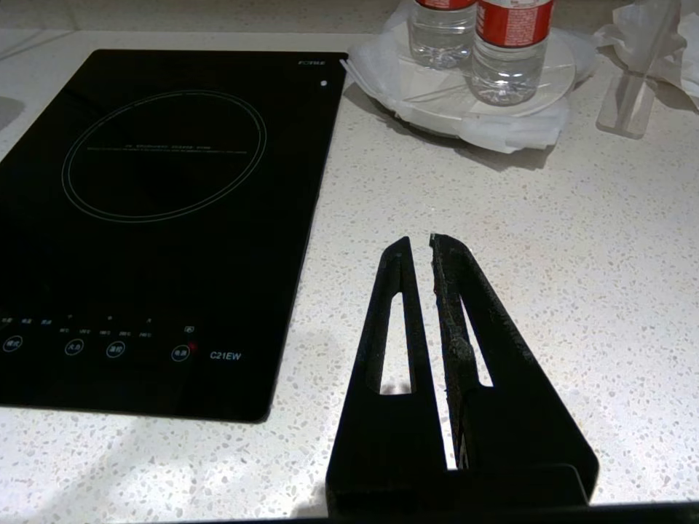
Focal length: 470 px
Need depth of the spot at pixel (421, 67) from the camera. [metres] Close to 0.452 metres.
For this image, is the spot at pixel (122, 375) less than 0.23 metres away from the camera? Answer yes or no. no
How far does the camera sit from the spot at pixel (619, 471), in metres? The depth is 0.257 metres.
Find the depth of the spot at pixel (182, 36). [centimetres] 58.5 centimetres from the camera.
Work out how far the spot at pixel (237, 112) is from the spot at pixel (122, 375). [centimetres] The distance is about 27.9 centimetres.
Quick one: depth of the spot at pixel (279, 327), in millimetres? Somewhere near 331 millimetres.
